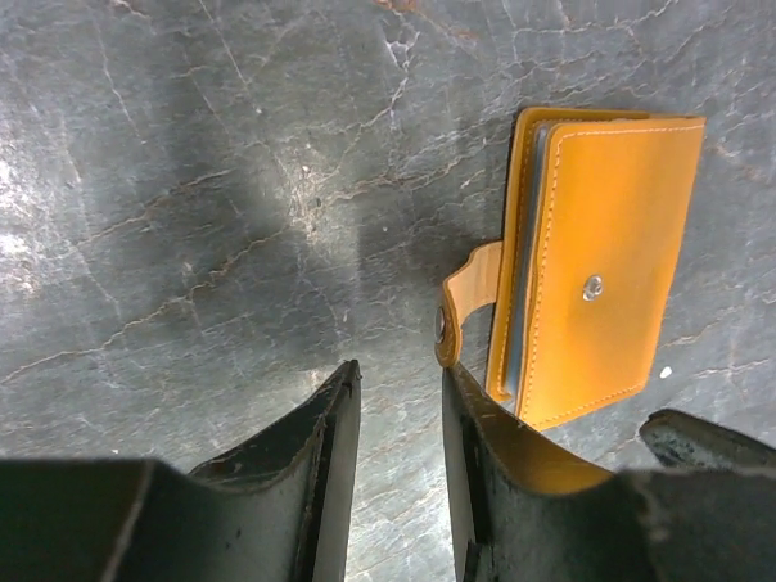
Which way, and how far, should the hand shift sideways to be centered on the round metal stud near (594, 288)?
1. right: 0.065 m
2. left: 0.065 m
1
Which way, and how far, should the hand shift sideways to be centered on the tan strap?
1. right: 0.023 m
2. left: 0.023 m
1
Estimate how much forward motion is left before the fingertips draw level with the round metal stud near (594, 288).
0.032 m
